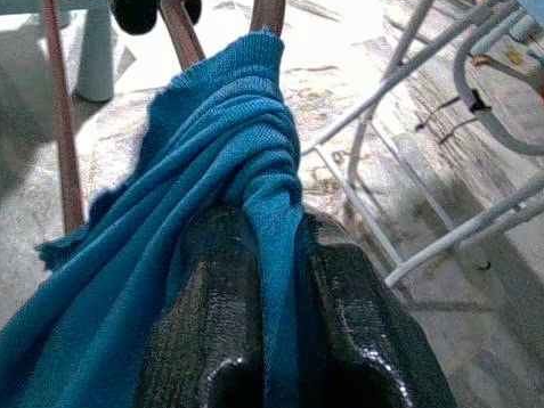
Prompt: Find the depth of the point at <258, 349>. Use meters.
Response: The camera is 0.060 meters from the point at <258, 349>.

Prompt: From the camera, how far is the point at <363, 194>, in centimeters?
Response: The depth is 119.2 centimeters.

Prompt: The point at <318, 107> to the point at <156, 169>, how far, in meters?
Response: I'd say 1.233 meters.

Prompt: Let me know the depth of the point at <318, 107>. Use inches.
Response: The depth is 51.0 inches.

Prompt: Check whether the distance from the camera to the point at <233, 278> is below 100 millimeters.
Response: Yes

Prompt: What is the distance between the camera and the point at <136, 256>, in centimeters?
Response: 10.1 centimeters or so.

